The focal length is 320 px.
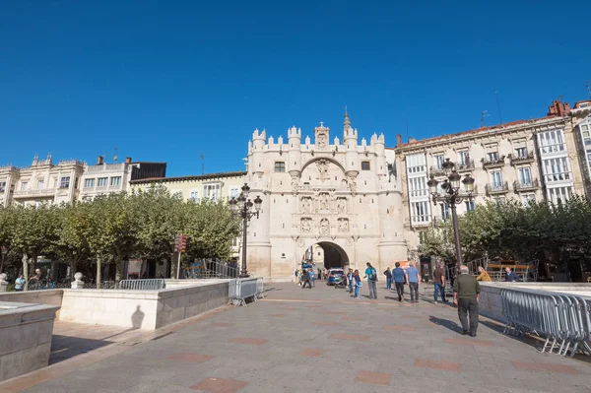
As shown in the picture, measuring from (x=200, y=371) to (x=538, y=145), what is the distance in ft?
139

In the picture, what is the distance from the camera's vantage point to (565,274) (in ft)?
90.5

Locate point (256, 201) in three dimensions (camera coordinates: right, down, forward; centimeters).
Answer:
(-230, 29, 1875)

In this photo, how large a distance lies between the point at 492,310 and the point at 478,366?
6.04 metres

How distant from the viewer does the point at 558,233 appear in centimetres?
2389

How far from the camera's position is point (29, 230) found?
26.0 metres

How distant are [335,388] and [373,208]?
36710 mm

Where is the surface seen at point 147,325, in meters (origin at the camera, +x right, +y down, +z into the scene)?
(-3.96, 3.44, 8.47)

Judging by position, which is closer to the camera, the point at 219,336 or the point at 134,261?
the point at 219,336

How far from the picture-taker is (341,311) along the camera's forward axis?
38.8 ft

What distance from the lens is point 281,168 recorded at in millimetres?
40500

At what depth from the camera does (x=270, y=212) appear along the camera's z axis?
127 feet

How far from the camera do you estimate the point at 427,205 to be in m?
39.3

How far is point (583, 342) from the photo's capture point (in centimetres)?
586

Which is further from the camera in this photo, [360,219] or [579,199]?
[360,219]

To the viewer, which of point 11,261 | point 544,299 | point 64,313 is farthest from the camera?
point 11,261

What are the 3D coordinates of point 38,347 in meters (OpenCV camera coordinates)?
(-4.15, 2.44, 5.13)

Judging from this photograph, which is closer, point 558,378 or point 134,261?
point 558,378

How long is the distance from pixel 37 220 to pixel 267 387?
99.8 feet

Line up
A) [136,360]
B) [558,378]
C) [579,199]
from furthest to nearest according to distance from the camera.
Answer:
[579,199] > [136,360] > [558,378]

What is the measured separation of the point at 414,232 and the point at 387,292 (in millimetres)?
21379

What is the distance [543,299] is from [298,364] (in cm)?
550

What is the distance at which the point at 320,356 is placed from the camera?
596 centimetres
